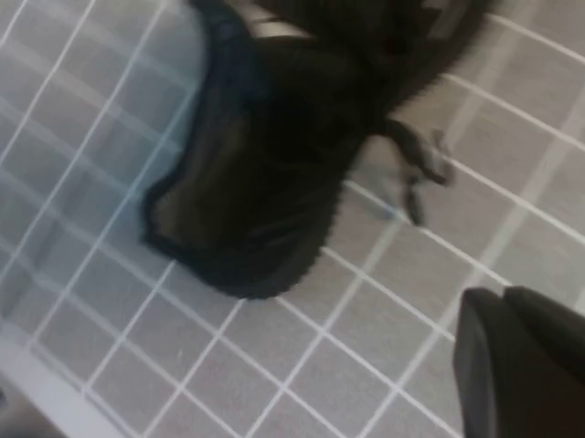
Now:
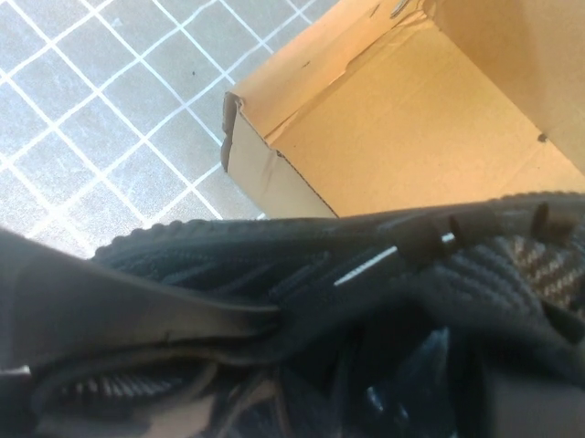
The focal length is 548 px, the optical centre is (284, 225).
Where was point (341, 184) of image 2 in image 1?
out of view
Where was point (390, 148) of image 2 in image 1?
out of view
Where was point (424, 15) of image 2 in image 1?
out of view
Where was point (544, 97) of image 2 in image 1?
out of view
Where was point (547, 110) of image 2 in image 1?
out of view
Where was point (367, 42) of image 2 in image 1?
out of view
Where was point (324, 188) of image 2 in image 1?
out of view
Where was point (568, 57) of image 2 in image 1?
out of view
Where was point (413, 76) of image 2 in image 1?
out of view
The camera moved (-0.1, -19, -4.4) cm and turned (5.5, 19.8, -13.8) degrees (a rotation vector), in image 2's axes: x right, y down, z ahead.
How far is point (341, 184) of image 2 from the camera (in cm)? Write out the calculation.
Same point in image 1: out of view, so can't triangulate
Depth ≈ 38.2 cm
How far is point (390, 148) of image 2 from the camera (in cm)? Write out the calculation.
Same point in image 1: out of view, so can't triangulate
Depth ≈ 39.1 cm
